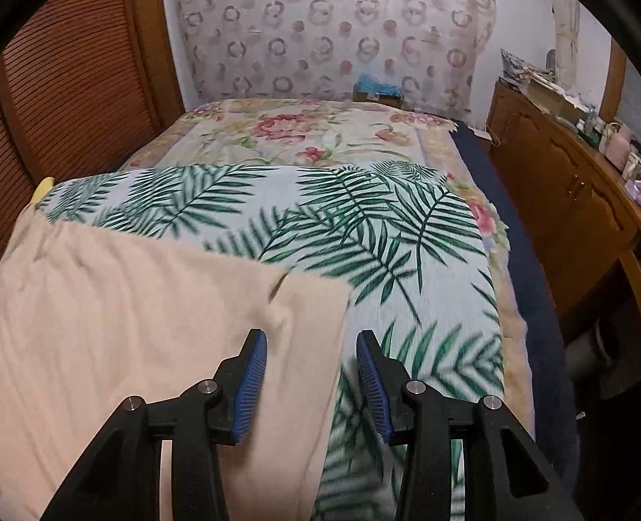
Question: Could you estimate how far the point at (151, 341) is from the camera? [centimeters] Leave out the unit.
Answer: 12.4

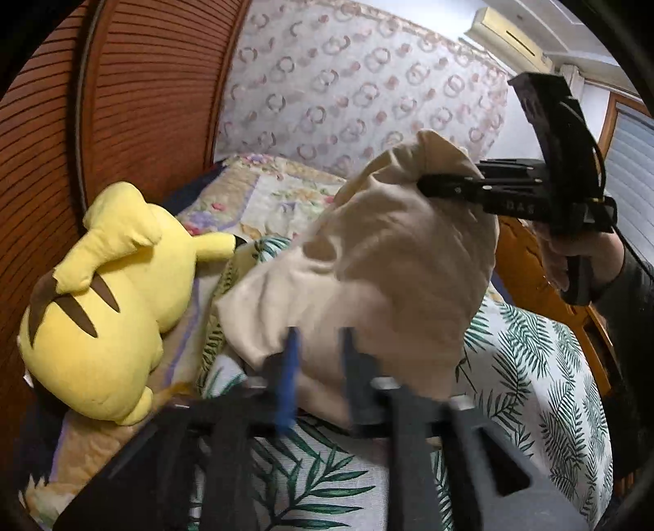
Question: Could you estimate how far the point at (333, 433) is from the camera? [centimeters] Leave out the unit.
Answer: 12.7

